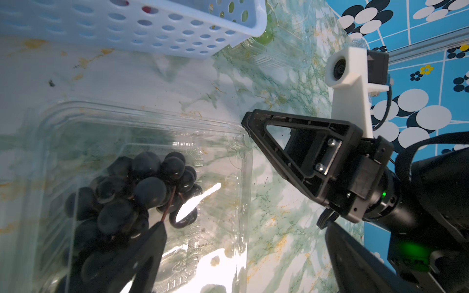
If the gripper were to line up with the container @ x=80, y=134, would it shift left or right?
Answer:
left
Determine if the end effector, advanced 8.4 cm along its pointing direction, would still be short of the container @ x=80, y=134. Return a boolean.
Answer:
false
